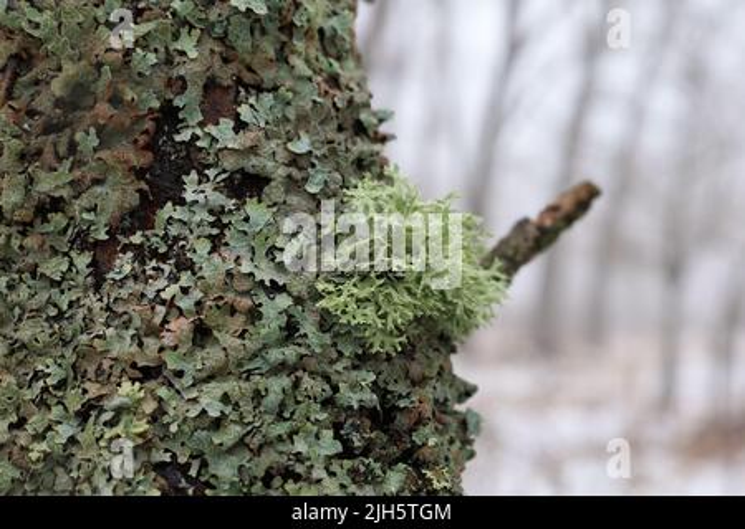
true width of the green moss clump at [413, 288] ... 6 cm
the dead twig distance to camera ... 47 cm
